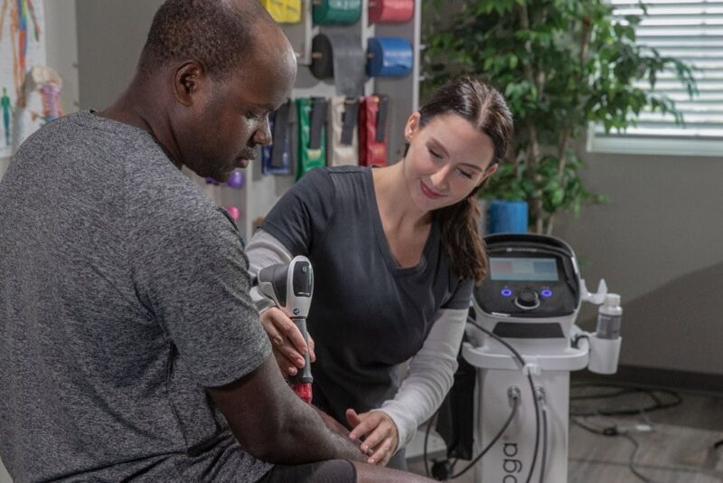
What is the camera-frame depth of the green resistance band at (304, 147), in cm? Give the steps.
Edge pixels: (299, 98), (300, 178)
Physical span across the line of sight: about 24.7 cm
Span in the image = sqrt((300 - 299)^2 + (178 - 98)^2) = 80 px
Focal length: about 940 px
Distance = focal length * physical span / span in the image = 940 * 24.7 / 80 = 290.2 cm
